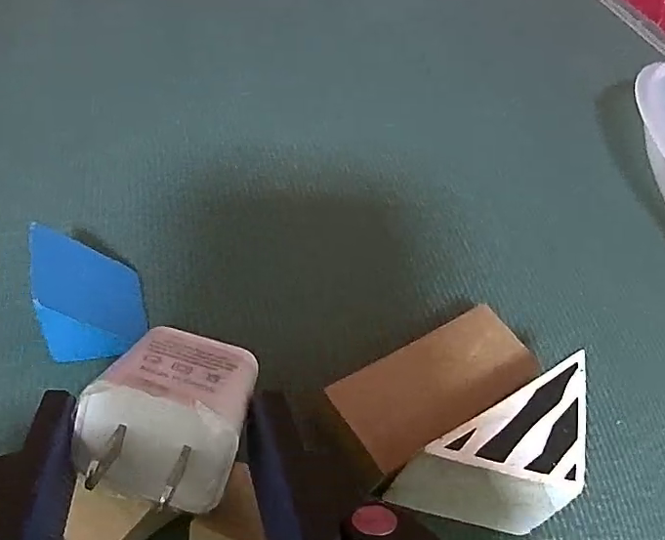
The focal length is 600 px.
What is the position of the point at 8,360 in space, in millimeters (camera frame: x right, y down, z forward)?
(-87, 26, 146)

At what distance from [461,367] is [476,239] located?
7.1cm

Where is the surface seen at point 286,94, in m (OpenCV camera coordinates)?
(-0.018, -0.077, 0.258)

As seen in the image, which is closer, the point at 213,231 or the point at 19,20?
the point at 213,231

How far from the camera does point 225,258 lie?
18.7 centimetres

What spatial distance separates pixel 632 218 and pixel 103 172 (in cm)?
22.2

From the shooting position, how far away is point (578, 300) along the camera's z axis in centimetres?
20.4

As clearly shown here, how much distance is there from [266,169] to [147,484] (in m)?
0.145

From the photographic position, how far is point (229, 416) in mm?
95

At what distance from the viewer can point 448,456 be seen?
0.120m

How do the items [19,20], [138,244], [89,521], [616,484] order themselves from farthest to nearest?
1. [19,20]
2. [138,244]
3. [616,484]
4. [89,521]

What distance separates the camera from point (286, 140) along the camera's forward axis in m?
0.235

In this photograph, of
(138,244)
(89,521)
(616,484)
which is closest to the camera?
(89,521)

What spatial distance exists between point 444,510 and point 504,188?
0.142 meters

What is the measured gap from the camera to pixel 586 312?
0.657 ft

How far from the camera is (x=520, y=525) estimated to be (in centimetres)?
13.5

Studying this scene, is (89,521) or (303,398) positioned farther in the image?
(303,398)

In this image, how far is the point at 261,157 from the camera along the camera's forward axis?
0.737 feet

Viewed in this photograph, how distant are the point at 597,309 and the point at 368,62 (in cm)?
16.5

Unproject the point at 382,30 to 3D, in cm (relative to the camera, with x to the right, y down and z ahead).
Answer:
(3.3, -13.3, 32.2)

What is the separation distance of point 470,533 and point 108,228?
143 millimetres

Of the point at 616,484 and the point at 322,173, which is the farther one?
the point at 322,173

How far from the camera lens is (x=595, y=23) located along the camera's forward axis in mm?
417
